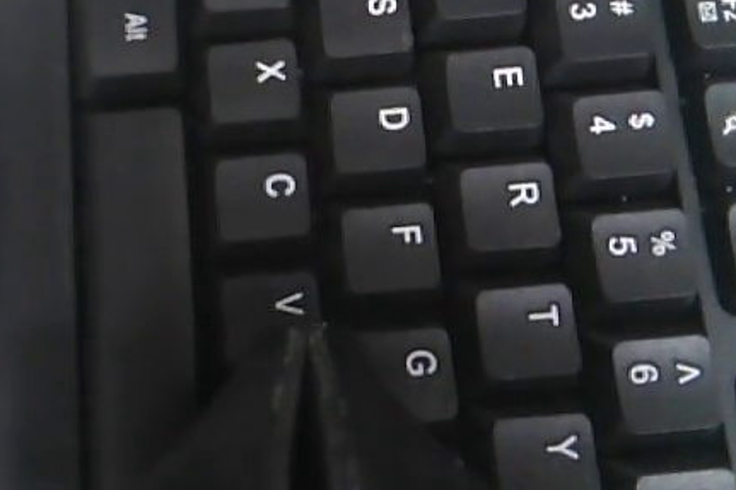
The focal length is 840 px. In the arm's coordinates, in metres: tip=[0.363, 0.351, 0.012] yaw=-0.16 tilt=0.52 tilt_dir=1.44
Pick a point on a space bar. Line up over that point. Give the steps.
Space bar: pixel (134, 212)
Spot straight below the gripper: (304, 428)
Error right in the image ~ -0.027 m
Error up in the image ~ 0.032 m
Image right, in the arm's axes = (cos(yaw), sin(yaw)) = (cos(-0.16), sin(-0.16)) = (0.987, -0.159)
Image up, in the arm's axes = (-sin(yaw), cos(yaw)) = (0.159, 0.987)
Move = error right * image right + error up * image up = -0.027 * (0.987, -0.159) + 0.032 * (0.159, 0.987) = (-0.022, 0.036) m
New position = tip + move = (0.363, 0.351) + (-0.022, 0.036) = (0.341, 0.387) m
Length of the move = sqrt((-0.022)**2 + 0.036**2) = 0.042 m
Already lined up (within 0.02 m)? 0.042 >= 0.02, so no
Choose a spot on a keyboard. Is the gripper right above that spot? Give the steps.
Keyboard: pixel (475, 94)
Spot straight below the gripper: (304, 428)
Error right in the image ~ 0.026 m
Error up in the image ~ 0.052 m
Image right, in the arm's axes = (cos(yaw), sin(yaw)) = (cos(-0.16), sin(-0.16)) = (0.987, -0.159)
Image up, in the arm's axes = (-sin(yaw), cos(yaw)) = (0.159, 0.987)
Move = error right * image right + error up * image up = 0.026 * (0.987, -0.159) + 0.052 * (0.159, 0.987) = (0.034, 0.047) m
New position = tip + move = (0.363, 0.351) + (0.034, 0.047) = (0.397, 0.398) m
Length of the move = sqrt(0.034**2 + 0.047**2) = 0.058 m
Lined up (within 0.02 m)? 0.058 >= 0.02, so no
